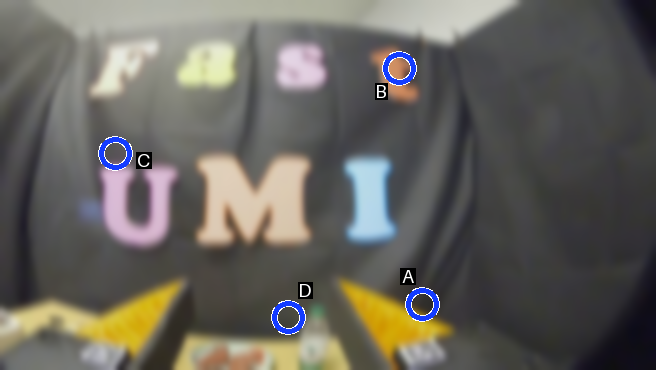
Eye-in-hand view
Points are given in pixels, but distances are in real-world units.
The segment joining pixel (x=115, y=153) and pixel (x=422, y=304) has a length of 1.239 metres.
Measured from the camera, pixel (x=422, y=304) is 0.875 metres away.
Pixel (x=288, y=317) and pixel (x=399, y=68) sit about 1.126 metres from each other.
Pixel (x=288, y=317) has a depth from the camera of 0.796 metres.
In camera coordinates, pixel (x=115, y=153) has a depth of 0.739 metres.
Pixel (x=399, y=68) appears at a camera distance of 1.018 metres.
